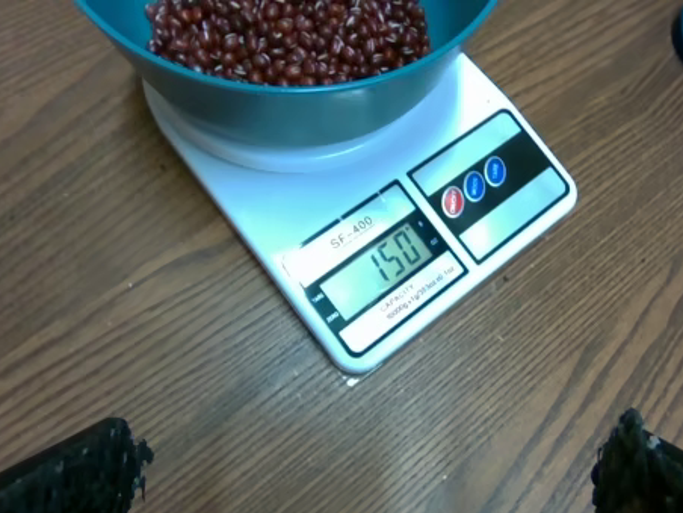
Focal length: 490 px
With image rows numbered from the top starting at zero, is the row number of the display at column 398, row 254 larger than that of the round blue MODE button at column 494, row 171?
Answer: yes
To move the round blue MODE button at column 494, row 171 closer to the middle of the picture, which way would it have to go, left or right?
Answer: left
